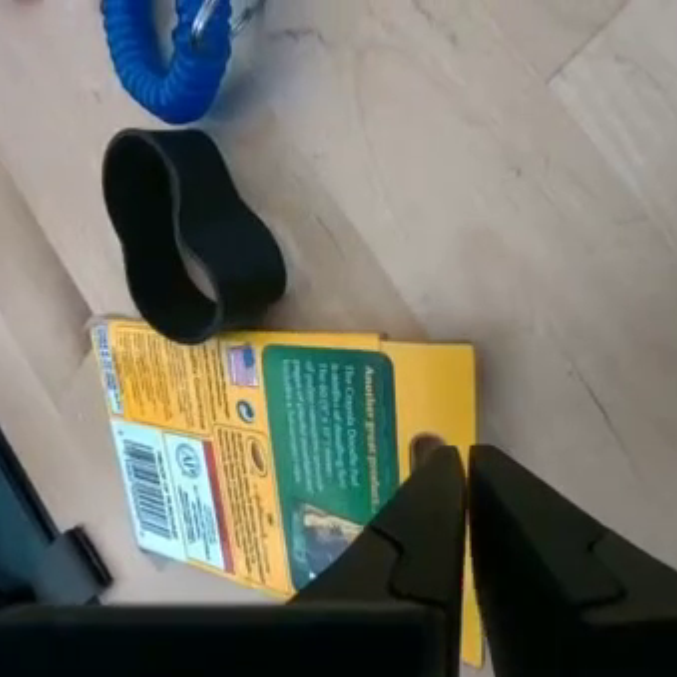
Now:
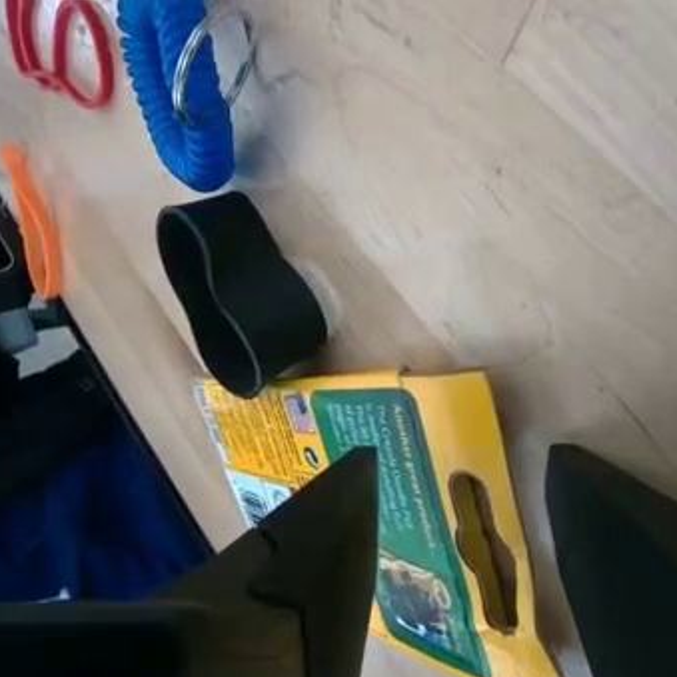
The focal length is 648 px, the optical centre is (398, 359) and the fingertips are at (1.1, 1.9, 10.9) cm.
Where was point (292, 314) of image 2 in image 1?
[256, 265]
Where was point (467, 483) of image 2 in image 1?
[426, 445]
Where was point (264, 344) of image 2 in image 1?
[231, 289]
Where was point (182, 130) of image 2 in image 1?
[169, 54]
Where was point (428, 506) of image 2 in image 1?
[381, 464]
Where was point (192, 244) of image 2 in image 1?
[156, 175]
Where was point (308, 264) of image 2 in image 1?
[274, 219]
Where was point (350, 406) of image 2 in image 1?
[312, 363]
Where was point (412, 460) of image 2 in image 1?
[374, 420]
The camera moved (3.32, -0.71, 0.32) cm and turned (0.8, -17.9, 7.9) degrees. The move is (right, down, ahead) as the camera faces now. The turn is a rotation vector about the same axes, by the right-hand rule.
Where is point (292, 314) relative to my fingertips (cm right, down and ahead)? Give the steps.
In image 1: (256, 265)
Lens distortion: small
With the camera's turn undone = (256, 265) rotated by (-0.8, 17.9, -7.9) degrees = (450, 282)
Disparity in x = 450 - 292 = 158 px
Pixels from centre = 450 - 398 = 52 px
Depth = (focal length * move right - pixels from centre * move ahead) / disparity = (648 * 3.32 - 52 * 0.32) / 158 = (2151.36 - 16.64) / 158 = 2134.72 / 158 = 13.5 cm
Right of the camera = (x - centre x) * depth / focal length = (292 - 398) * 13.5 / 648 = -2.2 cm
Down from the camera = (y - centre y) * depth / focal length = (314 - 359) * 13.5 / 648 = -0.9 cm
Offset = (right, down, depth) - fingertips = (-2.2, -0.9, 13.5) - (1.1, 1.9, 10.9) = (-3.3, -2.8, 2.6) cm
Between the fingers? no
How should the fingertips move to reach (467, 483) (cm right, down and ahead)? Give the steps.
In image 1: (426, 445)
Lens distortion: small
With the camera's turn undone = (426, 445) rotated by (-0.8, 17.9, -7.9) degrees = (652, 441)
Disparity in x = 652 - 467 = 185 px
Pixels from centre = 652 - 398 = 254 px
Depth = (focal length * move right - pixels from centre * move ahead) / disparity = (648 * 3.32 - 254 * 0.32) / 185 = (2151.36 - 81.28) / 185 = 2070.08 / 185 = 11.2 cm
Right of the camera = (x - centre x) * depth / focal length = (467 - 398) * 11.2 / 648 = 1.2 cm
Down from the camera = (y - centre y) * depth / focal length = (483 - 359) * 11.2 / 648 = 2.1 cm
Offset = (right, down, depth) - fingertips = (1.2, 2.1, 11.2) - (1.1, 1.9, 10.9) = (0.1, 0.2, 0.3) cm
Between the fingers? yes
